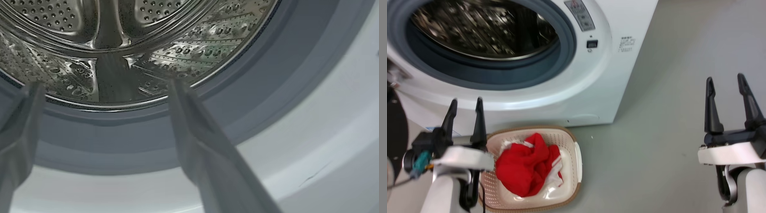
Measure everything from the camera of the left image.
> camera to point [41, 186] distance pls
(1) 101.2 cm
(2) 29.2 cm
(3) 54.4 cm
2
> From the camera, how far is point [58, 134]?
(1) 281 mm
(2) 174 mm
1
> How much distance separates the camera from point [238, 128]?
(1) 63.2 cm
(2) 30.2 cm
2
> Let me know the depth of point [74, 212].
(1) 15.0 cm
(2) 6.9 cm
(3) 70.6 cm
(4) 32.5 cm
4
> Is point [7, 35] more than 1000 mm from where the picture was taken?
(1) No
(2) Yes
1
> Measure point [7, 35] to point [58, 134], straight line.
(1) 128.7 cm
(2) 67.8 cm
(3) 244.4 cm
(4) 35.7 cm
4
